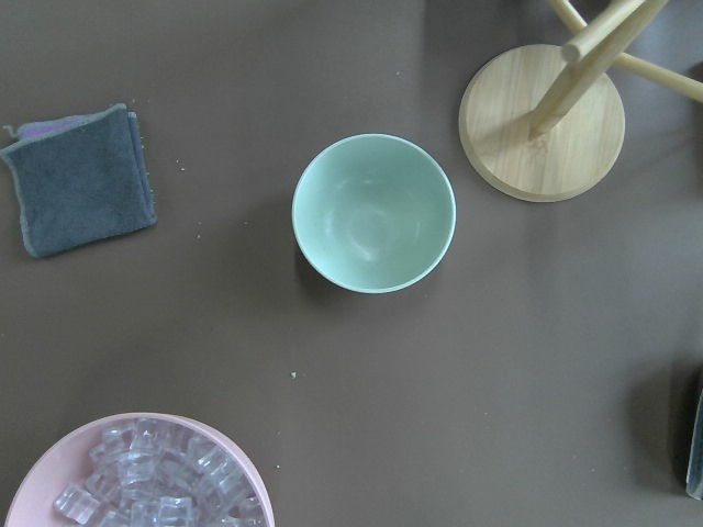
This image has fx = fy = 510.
Q: If you stretched a string from pixel [674, 89] straight to pixel [669, 57], how long would it be?
A: 0.202 metres
Q: Tell me how far into the scene pixel [656, 247] sits, measured from the camera.
A: 0.457 metres
Q: From this vantage point, how far off is pixel [420, 135]?
A: 0.481 metres
Q: Checking: how far is pixel [420, 135] from pixel [115, 168]?
A: 0.288 metres
Q: Okay, pixel [669, 57] versus pixel [674, 89]: which one's closer to the camera?
A: Pixel [674, 89]
Q: Distance from pixel [88, 167] to pixel [109, 220]?
A: 0.058 metres
Q: depth from camera for pixel [115, 168]
A: 0.477 metres
Q: So is pixel [88, 167] further from the camera than 1.1 metres, would you say? Write 1 for yes and 0 for no.
A: 0
